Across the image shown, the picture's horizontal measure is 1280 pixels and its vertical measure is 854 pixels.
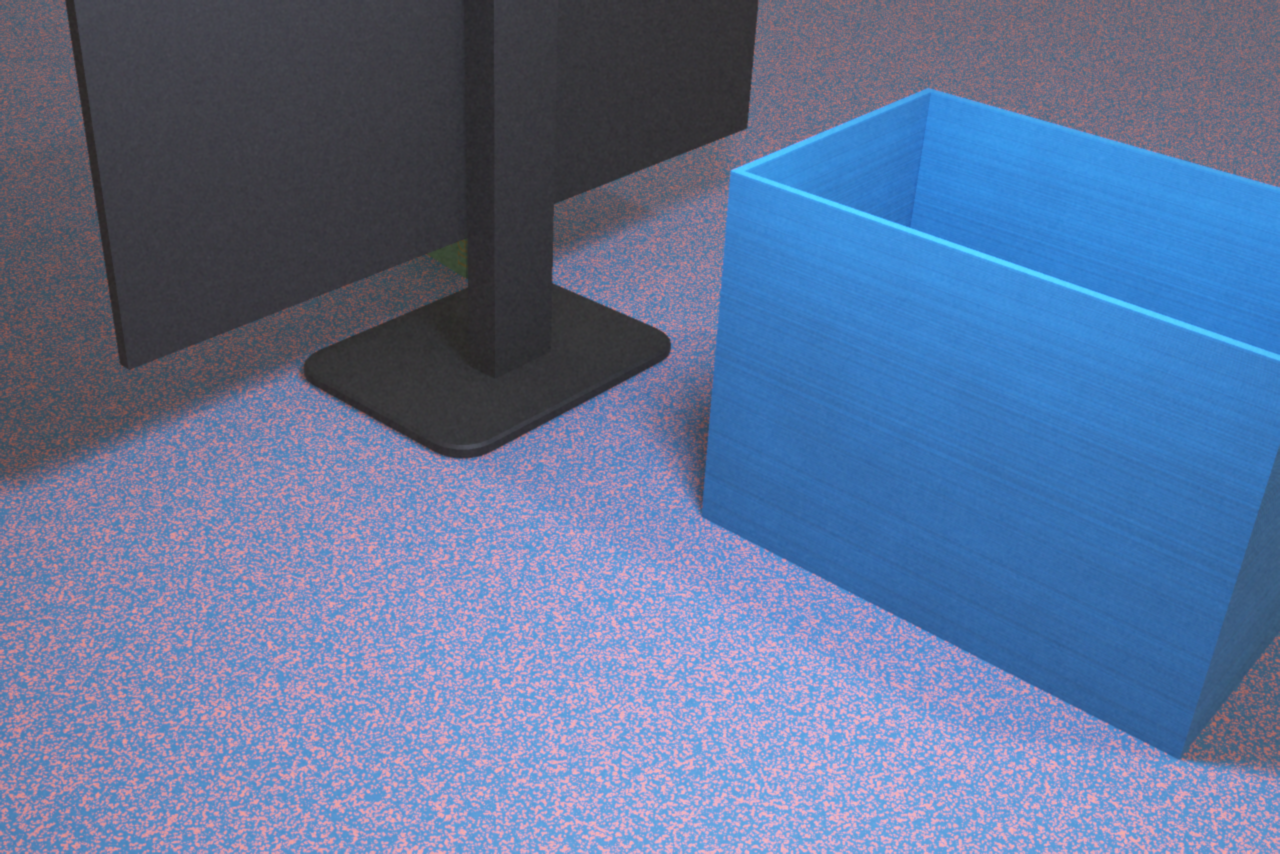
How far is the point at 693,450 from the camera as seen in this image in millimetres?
959

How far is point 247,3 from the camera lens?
776 millimetres

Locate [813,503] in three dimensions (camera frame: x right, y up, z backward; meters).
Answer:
(0.097, -0.043, -0.831)

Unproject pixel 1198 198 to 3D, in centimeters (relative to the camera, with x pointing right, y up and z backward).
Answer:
(30.8, 12.6, -82.5)

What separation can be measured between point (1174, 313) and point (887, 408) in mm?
207

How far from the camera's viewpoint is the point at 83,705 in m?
0.730

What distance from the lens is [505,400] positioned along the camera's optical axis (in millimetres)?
982

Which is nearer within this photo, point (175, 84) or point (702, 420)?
point (175, 84)

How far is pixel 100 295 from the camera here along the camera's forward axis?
1.104 metres

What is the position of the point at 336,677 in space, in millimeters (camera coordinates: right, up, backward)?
(-154, -127, -757)

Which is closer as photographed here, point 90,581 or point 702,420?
point 90,581

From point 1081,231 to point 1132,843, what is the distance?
1.192 ft

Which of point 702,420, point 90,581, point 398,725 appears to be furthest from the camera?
point 702,420

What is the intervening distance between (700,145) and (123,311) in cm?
49.5

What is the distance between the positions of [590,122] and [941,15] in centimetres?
98.3

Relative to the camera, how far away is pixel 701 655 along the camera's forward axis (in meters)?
0.785

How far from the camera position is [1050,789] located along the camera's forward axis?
2.339ft

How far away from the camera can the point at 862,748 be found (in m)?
0.731

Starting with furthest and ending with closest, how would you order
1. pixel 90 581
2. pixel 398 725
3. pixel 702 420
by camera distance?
1. pixel 702 420
2. pixel 90 581
3. pixel 398 725

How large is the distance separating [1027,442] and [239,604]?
42.0cm

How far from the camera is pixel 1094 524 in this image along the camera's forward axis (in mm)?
716

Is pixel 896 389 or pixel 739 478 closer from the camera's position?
pixel 896 389

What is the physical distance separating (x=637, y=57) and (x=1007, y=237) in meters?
0.295
